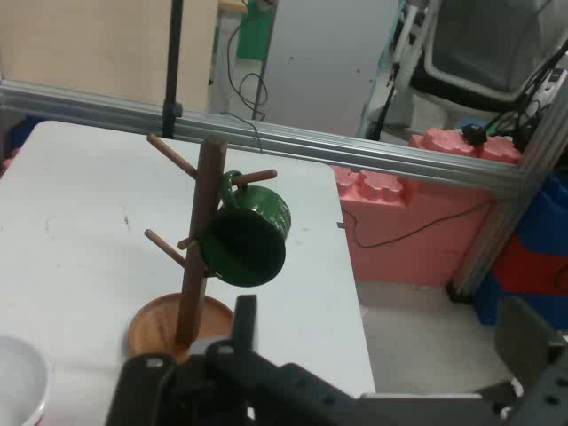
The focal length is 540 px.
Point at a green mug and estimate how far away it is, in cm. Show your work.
Location: (241, 243)
Edges: (228, 283), (266, 188)
Apparent span = sqrt((266 - 228)**2 + (283 - 188)**2) = 102 px
True span ~ 10.7 cm
Distance from the camera = focal length * true span / apparent span = 540 * 10.7 / 102 = 56.6 cm
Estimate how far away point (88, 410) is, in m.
0.617
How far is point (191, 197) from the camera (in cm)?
96.5
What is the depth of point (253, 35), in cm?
281.1
